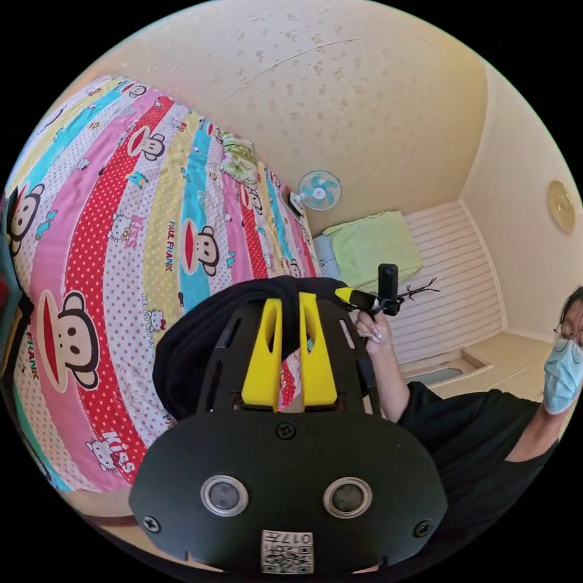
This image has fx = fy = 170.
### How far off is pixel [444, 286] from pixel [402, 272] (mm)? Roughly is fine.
Approximately 657mm

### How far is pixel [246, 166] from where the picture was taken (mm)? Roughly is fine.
Approximately 747mm

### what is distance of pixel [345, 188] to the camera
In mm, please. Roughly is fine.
Approximately 1415mm

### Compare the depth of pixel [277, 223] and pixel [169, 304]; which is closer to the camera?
Pixel [169, 304]

